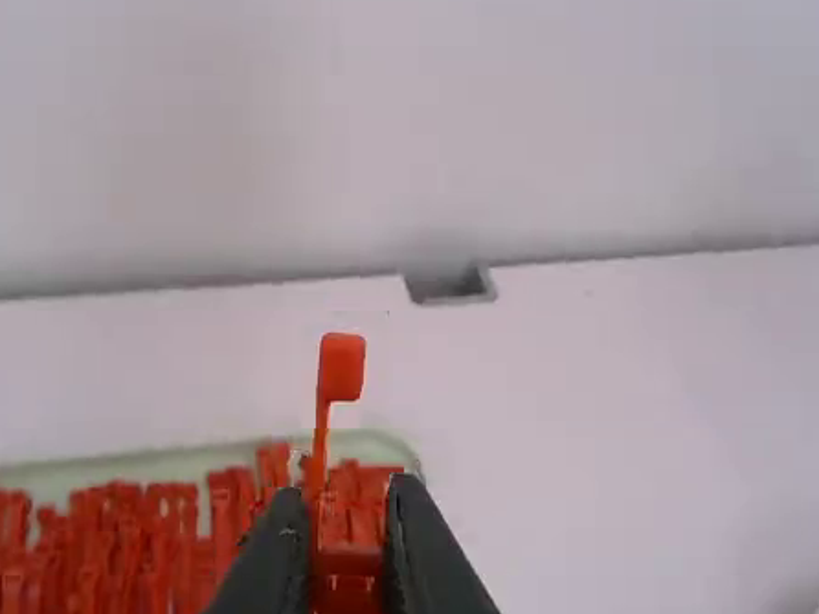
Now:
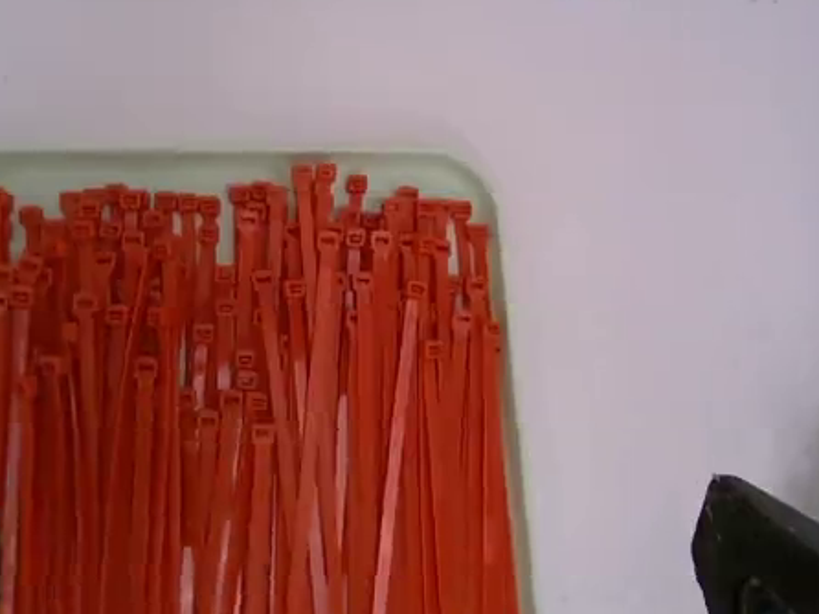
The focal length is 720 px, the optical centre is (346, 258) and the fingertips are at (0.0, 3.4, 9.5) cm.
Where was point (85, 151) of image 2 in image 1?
[90, 456]
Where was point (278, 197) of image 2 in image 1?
[246, 477]
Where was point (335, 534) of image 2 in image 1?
out of view
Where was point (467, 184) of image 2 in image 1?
[398, 452]
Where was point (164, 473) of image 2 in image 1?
out of view
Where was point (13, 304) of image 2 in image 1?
[27, 583]
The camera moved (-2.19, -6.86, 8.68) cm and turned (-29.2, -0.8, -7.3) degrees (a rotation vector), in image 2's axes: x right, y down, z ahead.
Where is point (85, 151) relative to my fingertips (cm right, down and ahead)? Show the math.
In image 1: (90, 456)
Lens distortion: small
With the camera's turn undone = (90, 456) rotated by (29.2, 0.8, 7.3) degrees = (101, 48)
Disparity in y = 48 - 151 = -103 px
Pixels from centre = 48 - 258 = -210 px
Depth = (focal length × move down - pixels from centre × move ahead) / disparity = (720 × (-6.86) - (-210) × 8.68) / (-103) = (-4939.2 - (-1822.8)) / (-103) = -3116.4 / (-103) = 30.3 cm
Right of the camera = (x - centre x) × depth / focal length = (85 - 346) × 30.3 / 720 = -11.0 cm
Down from the camera = (y - centre y) × depth / focal length = (151 - 258) × 30.3 / 720 = -4.5 cm
Offset = (right, down, depth) - fingertips = (-11.0, -4.5, 30.3) - (0.0, 3.4, 9.5) = (-11.0, -7.9, 20.8) cm
Between the fingers? no
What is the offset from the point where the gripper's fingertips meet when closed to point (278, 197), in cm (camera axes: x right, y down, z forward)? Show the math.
In image 1: (246, 477)
Lens distortion: small
With the camera's turn undone = (246, 477) rotated by (29.2, 0.8, 7.3) degrees = (255, 88)
Disparity in y = 88 - 197 = -109 px
Pixels from centre = 88 - 258 = -170 px
Depth = (focal length × move down - pixels from centre × move ahead) / disparity = (720 × (-6.86) - (-170) × 8.68) / (-109) = (-4939.2 - (-1475.6)) / (-109) = -3463.6 / (-109) = 31.8 cm
Right of the camera = (x - centre x) × depth / focal length = (278 - 346) × 31.8 / 720 = -3.0 cm
Down from the camera = (y - centre y) × depth / focal length = (197 - 258) × 31.8 / 720 = -2.7 cm
Offset = (right, down, depth) - fingertips = (-3.0, -2.7, 31.8) - (0.0, 3.4, 9.5) = (-3.0, -6.1, 22.3) cm
Between the fingers? no
